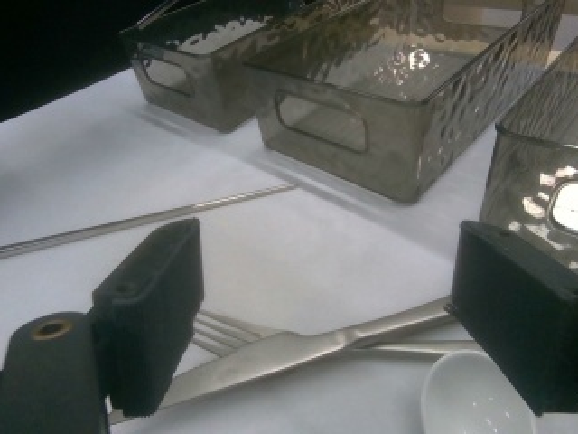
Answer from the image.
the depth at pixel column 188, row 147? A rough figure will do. 37 cm
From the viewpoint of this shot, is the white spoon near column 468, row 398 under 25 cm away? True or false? True
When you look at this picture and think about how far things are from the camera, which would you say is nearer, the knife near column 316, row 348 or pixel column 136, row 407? Pixel column 136, row 407
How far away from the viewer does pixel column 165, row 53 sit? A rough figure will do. 36 cm
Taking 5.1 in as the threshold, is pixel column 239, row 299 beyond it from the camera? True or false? True
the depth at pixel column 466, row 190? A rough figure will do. 27 cm
